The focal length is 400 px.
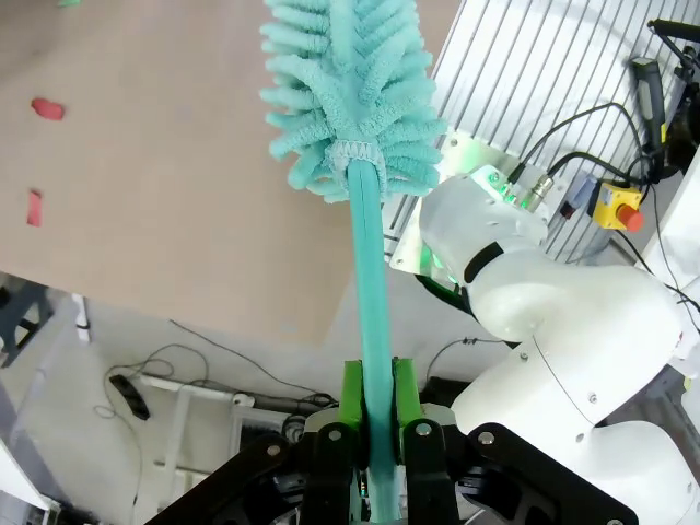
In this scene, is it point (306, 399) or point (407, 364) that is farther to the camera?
point (306, 399)

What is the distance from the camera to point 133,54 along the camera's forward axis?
1.028 ft

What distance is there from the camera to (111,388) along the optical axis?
1804 millimetres

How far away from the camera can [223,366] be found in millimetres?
1745

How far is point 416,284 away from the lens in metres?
1.613

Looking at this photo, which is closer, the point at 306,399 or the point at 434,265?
the point at 434,265

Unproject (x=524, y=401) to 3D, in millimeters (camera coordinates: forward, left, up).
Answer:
(310, -147, -115)

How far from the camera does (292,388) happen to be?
185.9 centimetres

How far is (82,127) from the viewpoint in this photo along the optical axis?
1.128 feet

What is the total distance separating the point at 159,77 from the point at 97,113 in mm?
84

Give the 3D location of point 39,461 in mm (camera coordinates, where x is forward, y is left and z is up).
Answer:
(2287, 2661, -1622)

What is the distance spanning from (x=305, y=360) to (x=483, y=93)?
4.848 ft

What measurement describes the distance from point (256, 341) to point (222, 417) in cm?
58.7

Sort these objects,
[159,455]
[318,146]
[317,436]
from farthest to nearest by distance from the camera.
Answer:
[159,455]
[318,146]
[317,436]

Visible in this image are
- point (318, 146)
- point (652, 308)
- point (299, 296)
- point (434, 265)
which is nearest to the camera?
point (318, 146)

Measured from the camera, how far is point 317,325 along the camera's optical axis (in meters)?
0.533

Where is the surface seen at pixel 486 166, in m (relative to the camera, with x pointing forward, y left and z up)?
(0.556, -0.196, 0.152)

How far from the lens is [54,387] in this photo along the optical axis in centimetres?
179.3

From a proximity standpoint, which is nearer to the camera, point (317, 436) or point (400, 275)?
point (317, 436)

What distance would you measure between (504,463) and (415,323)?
65.63 inches

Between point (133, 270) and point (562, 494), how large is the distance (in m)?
0.506

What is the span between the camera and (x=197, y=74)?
33.8cm

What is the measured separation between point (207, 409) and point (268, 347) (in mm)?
578
